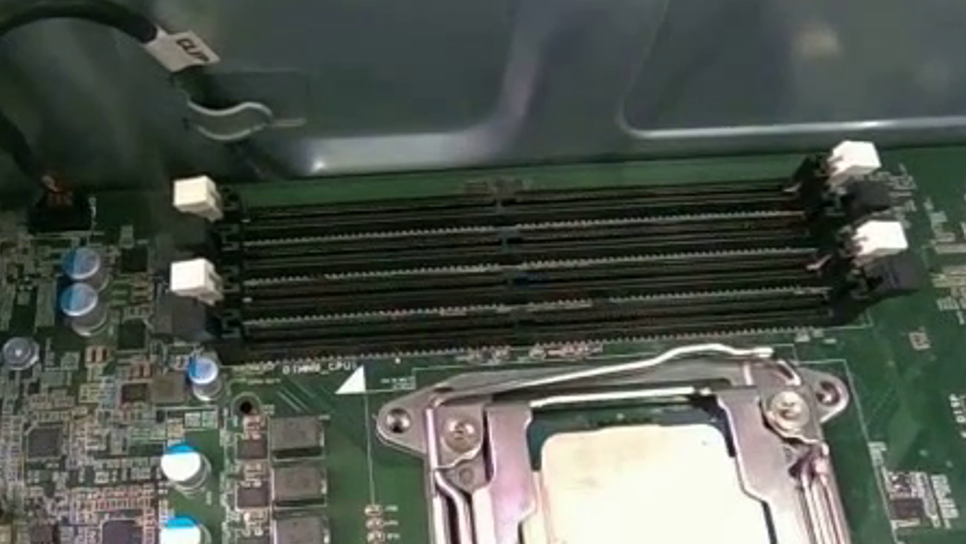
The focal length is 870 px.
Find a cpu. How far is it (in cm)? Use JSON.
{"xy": [653, 536], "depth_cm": 17.0}
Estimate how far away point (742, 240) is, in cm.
19.8
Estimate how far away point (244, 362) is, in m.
0.190
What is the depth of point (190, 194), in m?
0.186
